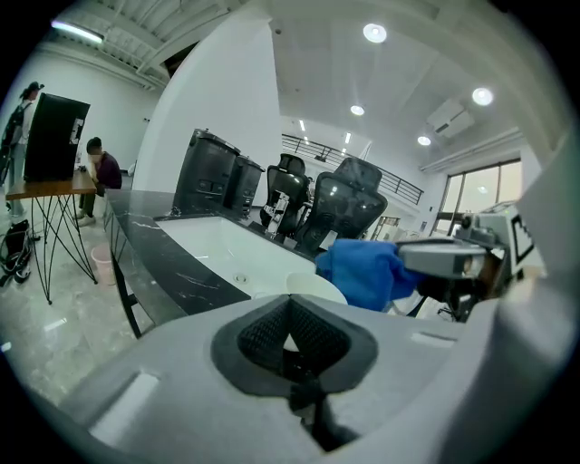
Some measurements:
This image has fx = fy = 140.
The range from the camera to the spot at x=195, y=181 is 1.07 meters.
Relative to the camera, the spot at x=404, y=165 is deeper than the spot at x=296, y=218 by 3.14 meters.
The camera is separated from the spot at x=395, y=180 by 4.88 meters.
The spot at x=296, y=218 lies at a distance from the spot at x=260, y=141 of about 2.08 meters.
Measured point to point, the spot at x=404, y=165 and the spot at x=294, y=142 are 5.09 meters apart.
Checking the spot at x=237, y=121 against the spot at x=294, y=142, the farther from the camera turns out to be the spot at x=294, y=142.
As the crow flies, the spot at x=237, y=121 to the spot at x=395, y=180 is 6.28 meters.
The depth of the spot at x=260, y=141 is 2.46 meters.
